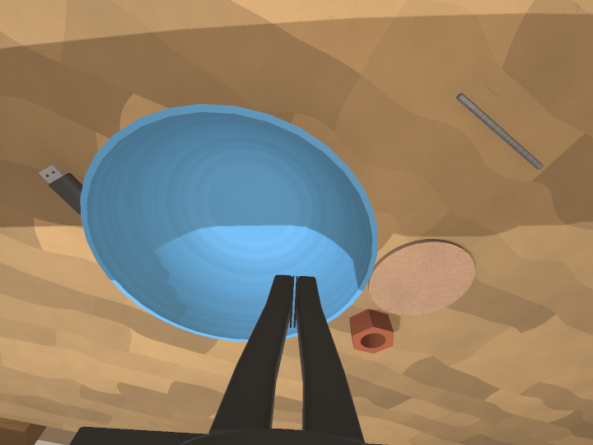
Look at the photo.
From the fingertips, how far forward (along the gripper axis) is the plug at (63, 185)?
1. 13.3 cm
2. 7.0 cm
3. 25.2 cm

2

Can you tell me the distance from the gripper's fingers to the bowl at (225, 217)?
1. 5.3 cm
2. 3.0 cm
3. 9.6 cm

3

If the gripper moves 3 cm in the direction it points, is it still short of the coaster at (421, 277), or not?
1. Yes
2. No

1

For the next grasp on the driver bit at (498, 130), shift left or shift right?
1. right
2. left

1

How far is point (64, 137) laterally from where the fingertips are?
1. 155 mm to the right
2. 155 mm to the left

2

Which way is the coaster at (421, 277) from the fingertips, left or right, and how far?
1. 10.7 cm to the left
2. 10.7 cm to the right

2

